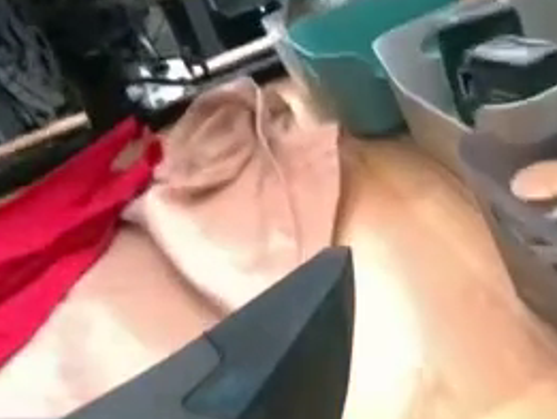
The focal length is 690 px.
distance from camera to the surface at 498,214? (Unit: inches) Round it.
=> 11 in
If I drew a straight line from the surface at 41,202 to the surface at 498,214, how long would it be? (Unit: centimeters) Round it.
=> 44 cm
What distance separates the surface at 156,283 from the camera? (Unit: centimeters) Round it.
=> 46 cm
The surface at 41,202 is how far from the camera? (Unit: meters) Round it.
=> 0.62 m
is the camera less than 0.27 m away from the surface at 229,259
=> no
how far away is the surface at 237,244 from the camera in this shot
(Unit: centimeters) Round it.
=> 46 cm
